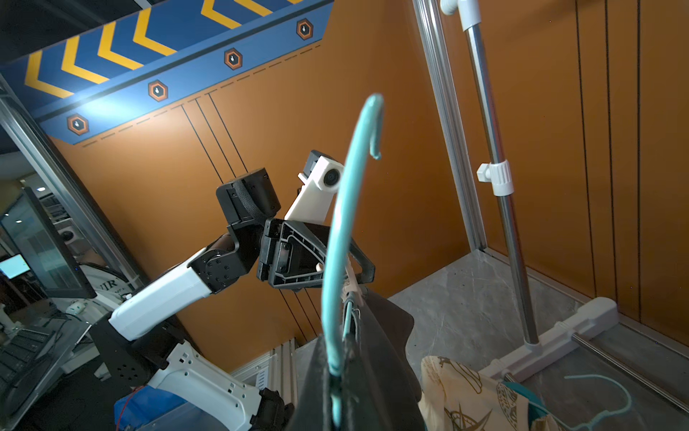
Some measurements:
Give me the range from the camera to the spot at 179,345. Reply in plain English.
Answer: Roughly 0.434 m.
Give me the range from the camera to the spot at 531,15. Reply in plain English.
Answer: Roughly 0.450 m.
Give me the range from the camera to the spot at 461,68. Reply in plain English.
Answer: Roughly 0.655 m.
Give me the range from the camera to the spot at 309,372. Reply in plain English.
Answer: Roughly 0.074 m.
Give me the range from the camera to the spot at 328,132. Reply in plain English.
Answer: Roughly 0.691 m.
Give me the range from the camera to the spot at 326,77. Reply in plain English.
Answer: Roughly 0.657 m.
